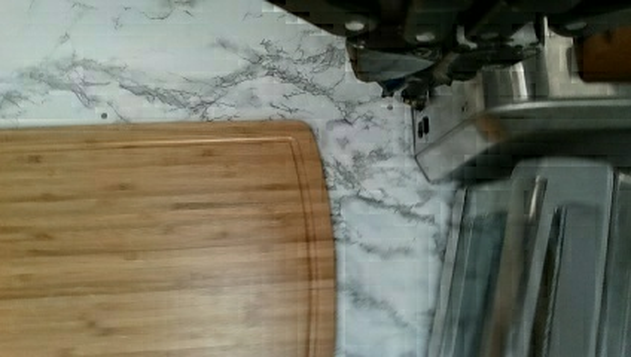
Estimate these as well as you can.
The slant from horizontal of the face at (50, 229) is 1 degree.
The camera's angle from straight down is 11 degrees.
